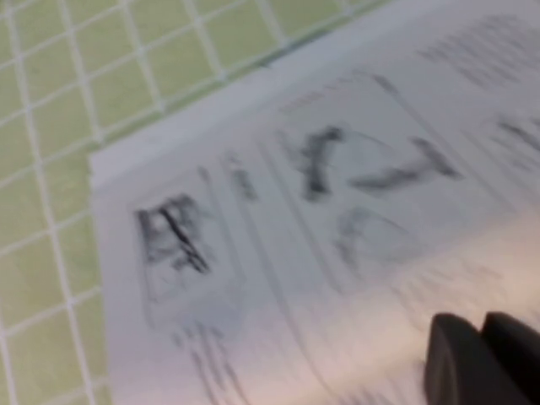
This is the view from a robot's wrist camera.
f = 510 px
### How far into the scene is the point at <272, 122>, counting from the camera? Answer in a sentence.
I'd estimate 273 mm.

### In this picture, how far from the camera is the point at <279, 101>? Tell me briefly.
About 278 mm from the camera.

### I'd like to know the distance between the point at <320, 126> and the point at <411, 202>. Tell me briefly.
Straight line: 62 mm.

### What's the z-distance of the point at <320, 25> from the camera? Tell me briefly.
298 mm, roughly.

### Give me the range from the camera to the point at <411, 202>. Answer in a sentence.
It's about 233 mm away.

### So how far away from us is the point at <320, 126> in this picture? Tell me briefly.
About 262 mm from the camera.

